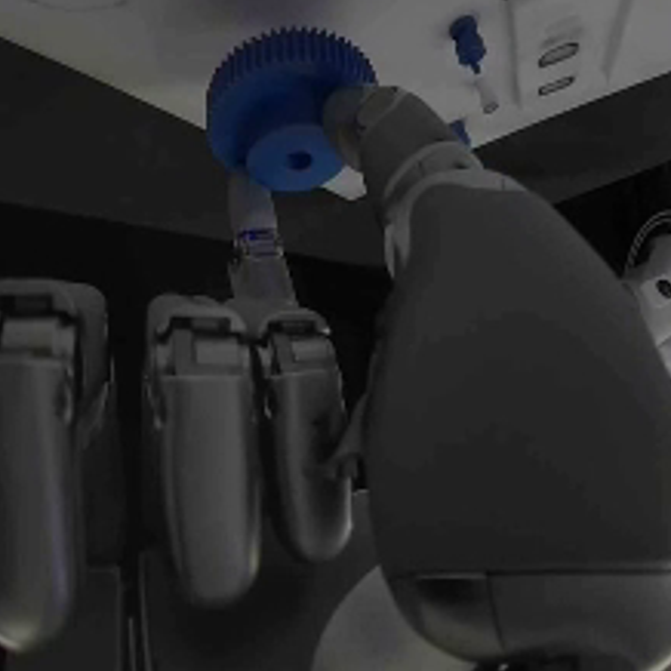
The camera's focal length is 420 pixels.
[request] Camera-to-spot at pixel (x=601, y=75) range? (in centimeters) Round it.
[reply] Roughly 22 centimetres.
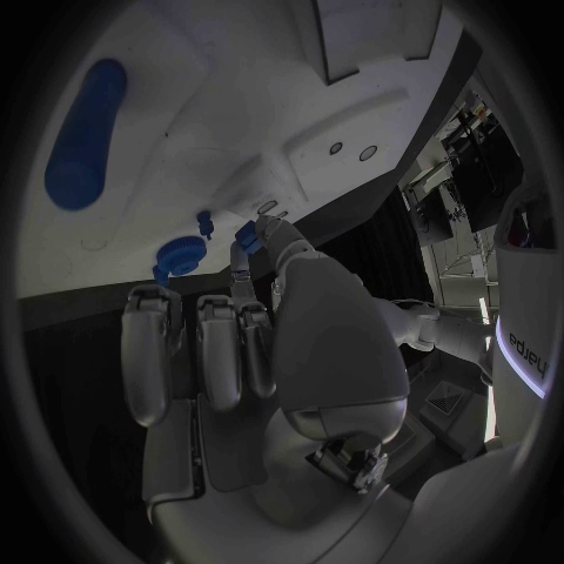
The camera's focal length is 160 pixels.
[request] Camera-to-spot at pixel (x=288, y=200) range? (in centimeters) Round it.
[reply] Roughly 17 centimetres.
